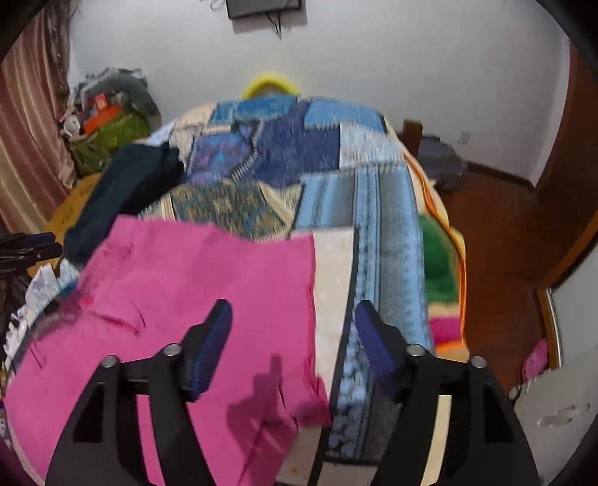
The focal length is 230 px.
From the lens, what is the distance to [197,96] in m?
1.189

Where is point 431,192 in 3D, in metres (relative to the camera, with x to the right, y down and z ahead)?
(0.215, -0.087, 0.304)

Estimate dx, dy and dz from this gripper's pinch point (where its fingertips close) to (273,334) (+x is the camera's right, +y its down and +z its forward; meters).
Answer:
(-0.018, 0.043, 0.075)

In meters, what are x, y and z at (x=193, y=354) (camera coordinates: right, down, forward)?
(-0.034, 0.036, 0.068)

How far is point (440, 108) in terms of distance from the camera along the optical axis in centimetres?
100.6

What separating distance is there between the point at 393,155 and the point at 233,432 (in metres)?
0.441

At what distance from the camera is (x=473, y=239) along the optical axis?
3.096 ft

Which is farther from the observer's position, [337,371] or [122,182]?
[122,182]

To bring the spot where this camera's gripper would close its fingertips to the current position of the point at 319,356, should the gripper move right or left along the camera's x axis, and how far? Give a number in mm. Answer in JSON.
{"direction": "right", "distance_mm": 23}

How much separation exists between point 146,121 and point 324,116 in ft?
5.150

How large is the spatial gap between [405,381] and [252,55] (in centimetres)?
147.8

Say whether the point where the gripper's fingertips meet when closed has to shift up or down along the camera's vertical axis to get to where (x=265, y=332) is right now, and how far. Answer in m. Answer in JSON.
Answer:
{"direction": "down", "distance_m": 0.042}

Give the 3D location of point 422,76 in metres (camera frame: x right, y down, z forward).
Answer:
(0.739, -0.977, 0.879)

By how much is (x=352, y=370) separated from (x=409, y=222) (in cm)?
20.1

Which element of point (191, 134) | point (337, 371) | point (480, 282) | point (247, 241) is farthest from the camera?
point (480, 282)

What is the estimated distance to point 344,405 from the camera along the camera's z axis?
14.6 centimetres

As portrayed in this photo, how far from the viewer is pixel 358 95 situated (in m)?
1.087

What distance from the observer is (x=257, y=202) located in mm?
382

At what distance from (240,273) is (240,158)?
12.28 inches

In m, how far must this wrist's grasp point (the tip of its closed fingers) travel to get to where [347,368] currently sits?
0.085

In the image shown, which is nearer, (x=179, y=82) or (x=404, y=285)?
(x=404, y=285)

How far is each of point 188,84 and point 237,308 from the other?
155.6cm

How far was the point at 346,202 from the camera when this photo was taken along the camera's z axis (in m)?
0.335

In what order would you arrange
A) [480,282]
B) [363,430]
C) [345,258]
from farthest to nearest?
[480,282]
[345,258]
[363,430]

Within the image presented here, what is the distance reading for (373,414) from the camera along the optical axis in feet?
0.442

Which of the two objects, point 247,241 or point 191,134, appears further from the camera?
point 191,134

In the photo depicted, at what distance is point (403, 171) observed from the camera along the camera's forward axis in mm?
331
